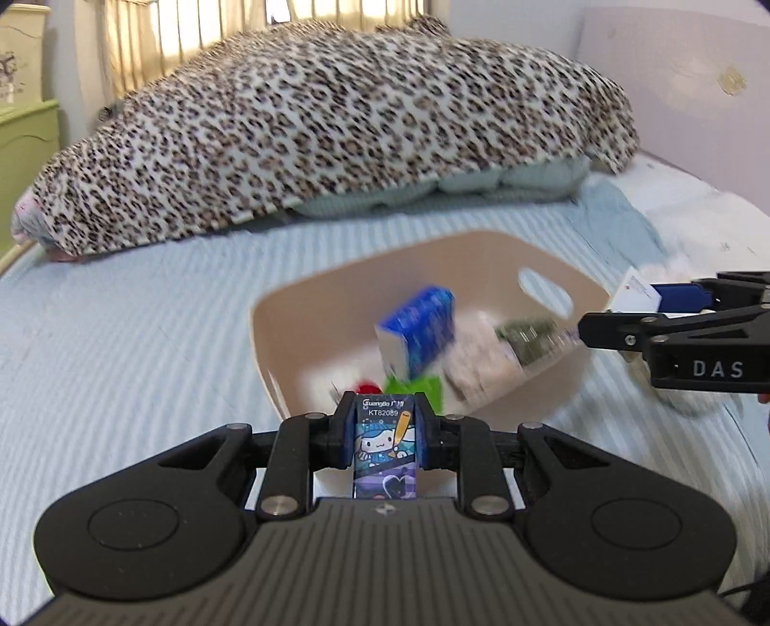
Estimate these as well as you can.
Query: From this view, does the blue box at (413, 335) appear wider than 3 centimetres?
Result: yes
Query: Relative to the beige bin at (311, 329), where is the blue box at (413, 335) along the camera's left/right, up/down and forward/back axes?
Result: 10.1 centimetres right / 0.6 centimetres down / 1.6 centimetres back
